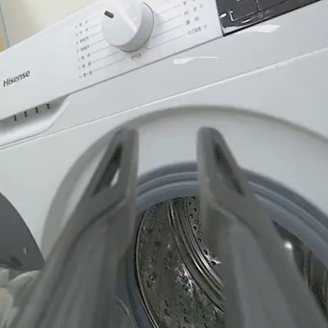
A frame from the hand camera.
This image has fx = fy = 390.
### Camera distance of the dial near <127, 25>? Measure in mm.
375 millimeters.

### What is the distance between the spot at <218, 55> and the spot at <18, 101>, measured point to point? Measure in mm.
285 millimeters.

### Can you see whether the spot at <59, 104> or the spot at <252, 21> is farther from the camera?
The spot at <59, 104>.

